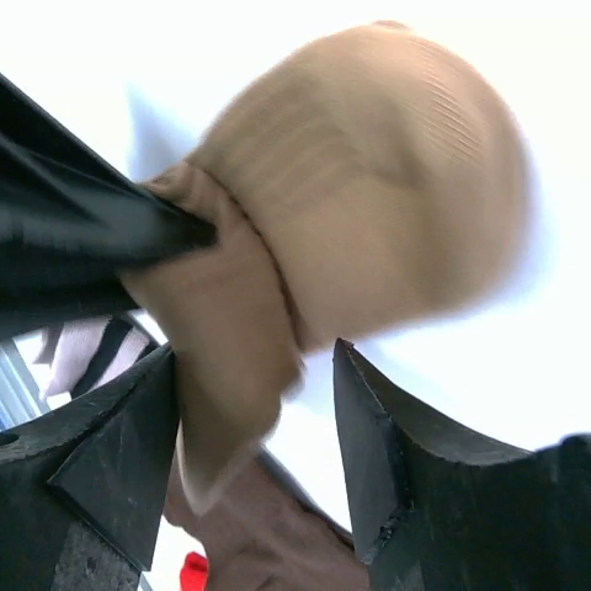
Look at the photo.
If a person has spotted the red sock located at (196, 565), is looking rightward in the picture the right advice for finding the tan sock located at (360, 177)?
Answer:
yes
If this were one lens of a stereo pair, which would show the smaller disparity between left and right images: the red sock located at (196, 565) or the tan sock located at (360, 177)?
Answer:
the red sock
For a loop over y counting up from 0 in top-left-origin pixel coordinates, which is reached first, the tan sock located at (360, 177) or the red sock located at (196, 565)?
Answer:
the tan sock
If this image were shown on a transparent display and viewed from its front, is the red sock located at (196, 565) to the right or left of the tan sock located at (360, 177)?
Answer:
left
